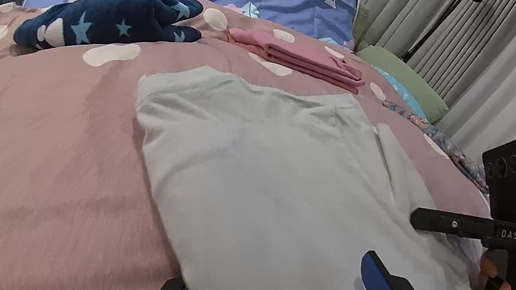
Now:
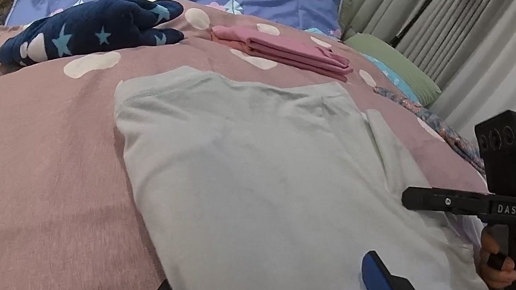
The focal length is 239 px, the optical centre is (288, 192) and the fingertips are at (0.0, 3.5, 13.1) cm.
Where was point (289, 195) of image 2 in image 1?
[300, 198]
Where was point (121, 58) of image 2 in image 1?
[141, 51]
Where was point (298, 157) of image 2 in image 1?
[311, 163]
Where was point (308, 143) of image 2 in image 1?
[320, 151]
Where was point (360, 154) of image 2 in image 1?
[369, 164]
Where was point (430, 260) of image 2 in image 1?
[428, 271]
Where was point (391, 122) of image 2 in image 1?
[399, 136]
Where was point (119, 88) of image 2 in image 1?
[141, 82]
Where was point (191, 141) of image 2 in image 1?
[212, 141]
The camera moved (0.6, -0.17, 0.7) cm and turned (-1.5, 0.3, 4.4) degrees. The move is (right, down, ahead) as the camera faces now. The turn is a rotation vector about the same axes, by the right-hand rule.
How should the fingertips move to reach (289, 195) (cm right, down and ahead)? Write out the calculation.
Same point in image 1: (300, 198)
Lens distortion: small
Corrected for the turn = (300, 198) rotated by (1.5, -0.3, -4.4) degrees = (299, 191)
Shift in x = 299 - 289 = 10 px
Pixels from centre = 299 - 288 = 11 px
Depth = (focal length · move right - pixels from centre · move ahead) / shift = (239 · 0.6 - 11 · 0.7) / 10 = (143.4 - 7.7) / 10 = 135.7 / 10 = 13.6 cm
Right of the camera = (x - centre x) · depth / focal length = (289 - 288) · 13.6 / 239 = 0.1 cm
Down from the camera = (y - centre y) · depth / focal length = (195 - 192) · 13.6 / 239 = 0.2 cm
Offset = (right, down, depth) - fingertips = (0.1, 0.2, 13.6) - (0.0, 3.5, 13.1) = (0.1, -3.3, 0.5) cm
Between the fingers? no
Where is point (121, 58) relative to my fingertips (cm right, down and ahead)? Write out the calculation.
Same point in image 1: (141, 51)
Lens distortion: too large to triangulate
Estimated depth ≈ 17.1 cm
Right of the camera ≈ -17.3 cm
Down from the camera ≈ -13.9 cm
Offset = (right, down, depth) - fingertips = (-17.3, -13.9, 17.1) - (0.0, 3.5, 13.1) = (-17.3, -17.4, 4.0) cm
Between the fingers? no
